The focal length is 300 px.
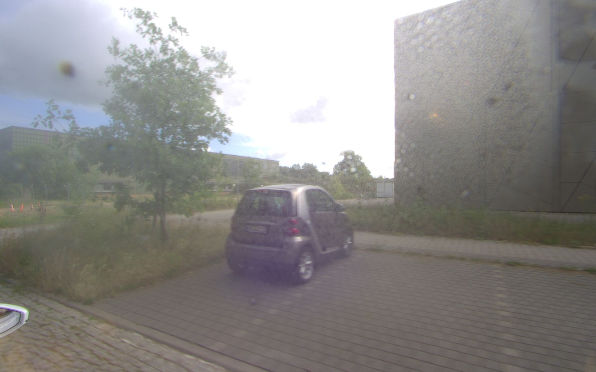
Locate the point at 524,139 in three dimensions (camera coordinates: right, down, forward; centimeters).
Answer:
(1013, -223, 1367)

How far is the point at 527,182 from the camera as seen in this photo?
44.6 feet

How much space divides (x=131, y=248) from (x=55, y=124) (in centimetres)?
275

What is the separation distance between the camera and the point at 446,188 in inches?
602

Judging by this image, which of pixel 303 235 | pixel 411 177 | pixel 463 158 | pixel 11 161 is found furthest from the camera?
pixel 11 161

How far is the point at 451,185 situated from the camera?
49.8ft

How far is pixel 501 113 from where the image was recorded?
14.1m

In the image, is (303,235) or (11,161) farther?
(11,161)

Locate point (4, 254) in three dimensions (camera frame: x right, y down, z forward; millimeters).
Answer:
(-5641, 1169, 5845)

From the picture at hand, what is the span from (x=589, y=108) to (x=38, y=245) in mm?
18973

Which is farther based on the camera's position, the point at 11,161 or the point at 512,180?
the point at 11,161

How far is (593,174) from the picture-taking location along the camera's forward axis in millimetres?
12482

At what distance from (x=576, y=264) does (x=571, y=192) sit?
9.79 metres

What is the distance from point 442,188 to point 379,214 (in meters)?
7.09

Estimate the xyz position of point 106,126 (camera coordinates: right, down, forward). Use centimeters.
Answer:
(-427, -141, 679)

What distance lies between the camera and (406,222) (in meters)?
9.31

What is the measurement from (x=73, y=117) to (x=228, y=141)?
3358mm

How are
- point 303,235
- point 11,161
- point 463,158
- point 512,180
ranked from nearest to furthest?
point 303,235, point 512,180, point 463,158, point 11,161

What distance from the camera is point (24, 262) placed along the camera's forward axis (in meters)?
5.70

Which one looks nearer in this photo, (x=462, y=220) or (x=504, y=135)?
(x=462, y=220)

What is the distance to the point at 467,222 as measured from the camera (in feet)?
28.6

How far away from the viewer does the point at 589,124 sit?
12.6 metres

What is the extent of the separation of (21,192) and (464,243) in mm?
41185
